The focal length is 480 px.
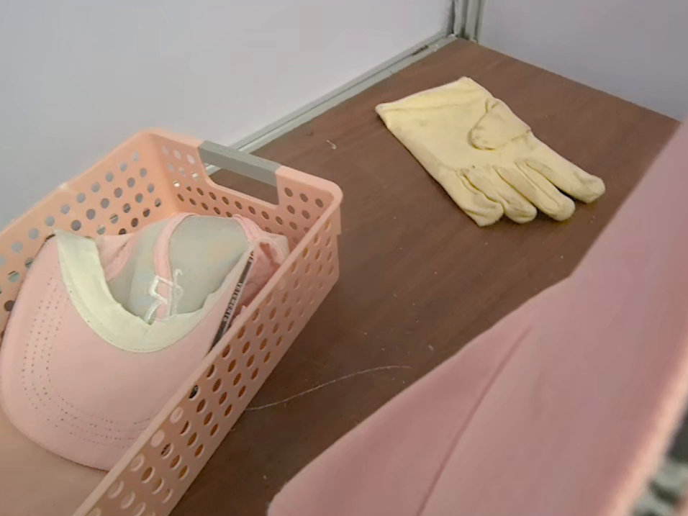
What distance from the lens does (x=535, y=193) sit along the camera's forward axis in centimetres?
46.2

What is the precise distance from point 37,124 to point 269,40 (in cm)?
24.4

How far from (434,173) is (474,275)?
0.427ft

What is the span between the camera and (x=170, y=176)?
0.45m

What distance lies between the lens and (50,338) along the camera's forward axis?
34.9cm

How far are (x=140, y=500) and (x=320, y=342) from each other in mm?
160

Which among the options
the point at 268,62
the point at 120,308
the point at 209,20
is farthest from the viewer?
the point at 268,62

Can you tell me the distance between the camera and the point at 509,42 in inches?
28.10

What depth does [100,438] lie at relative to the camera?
0.33m

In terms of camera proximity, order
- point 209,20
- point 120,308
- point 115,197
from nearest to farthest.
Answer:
point 120,308
point 115,197
point 209,20

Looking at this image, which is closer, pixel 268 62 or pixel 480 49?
pixel 268 62

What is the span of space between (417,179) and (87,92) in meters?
0.32

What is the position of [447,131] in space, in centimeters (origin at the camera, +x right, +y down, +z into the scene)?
(11.8, -13.0, 54.8)

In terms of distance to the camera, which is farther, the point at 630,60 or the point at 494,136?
the point at 630,60

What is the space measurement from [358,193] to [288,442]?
0.25 m

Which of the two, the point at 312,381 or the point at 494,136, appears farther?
the point at 494,136

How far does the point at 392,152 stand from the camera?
1.791ft

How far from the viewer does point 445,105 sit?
58.1 centimetres

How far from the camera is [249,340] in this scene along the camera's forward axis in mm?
320

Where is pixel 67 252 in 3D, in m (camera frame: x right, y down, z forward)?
(-0.202, -0.002, 0.369)

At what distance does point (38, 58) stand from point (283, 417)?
339 millimetres

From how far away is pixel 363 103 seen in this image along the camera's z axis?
0.62 m

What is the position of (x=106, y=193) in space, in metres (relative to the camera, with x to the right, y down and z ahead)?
(-0.197, -0.048, 0.420)
